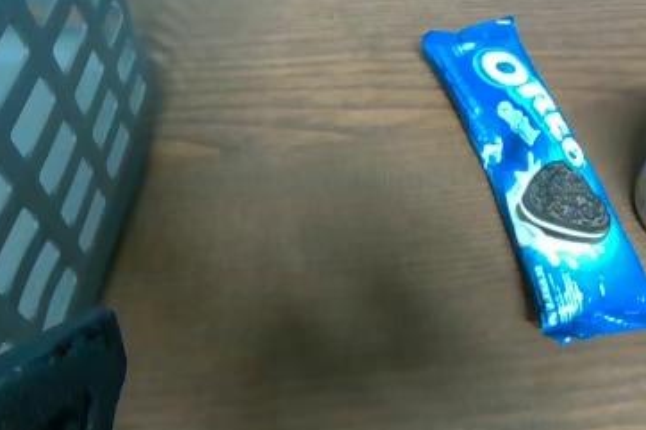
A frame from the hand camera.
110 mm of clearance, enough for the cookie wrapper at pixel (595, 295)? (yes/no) yes
